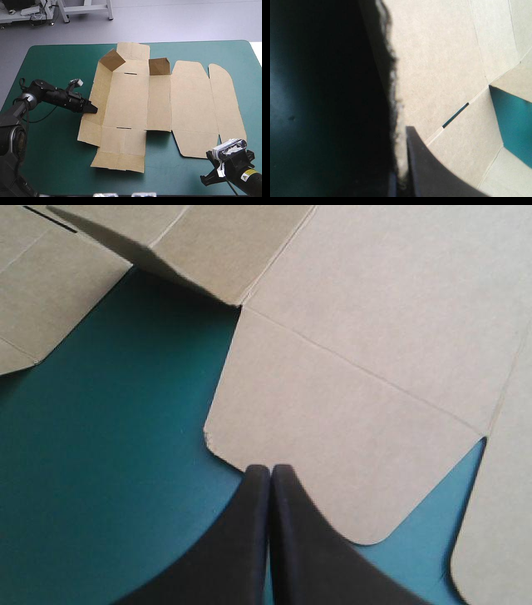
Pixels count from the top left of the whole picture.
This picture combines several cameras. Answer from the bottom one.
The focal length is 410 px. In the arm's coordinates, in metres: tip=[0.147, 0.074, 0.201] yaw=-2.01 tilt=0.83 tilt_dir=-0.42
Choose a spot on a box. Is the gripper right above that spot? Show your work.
Box: at (373, 330)
Spot straight below the gripper: (269, 541)
Gap right in the picture ≈ 0.072 m
Gap up in the picture ≈ 0.139 m
Picture right, in the arm's axes = (cos(yaw), sin(yaw)) = (cos(-2.01), sin(-2.01)) = (-0.425, -0.905)
Picture up, in the arm's axes = (-sin(yaw), cos(yaw)) = (0.905, -0.425)
Move = gap right × picture right + gap up × picture up = 0.072 × (-0.425, -0.905) + 0.139 × (0.905, -0.425) = (0.095, -0.124) m
Goal = tip + move = (0.147, 0.074) + (0.095, -0.124) = (0.242, -0.050) m
Length of the move = √(0.095² + (-0.124)²) = 0.156 m
Lined up (within 0.02 m)? 0.156 ≥ 0.02, so no
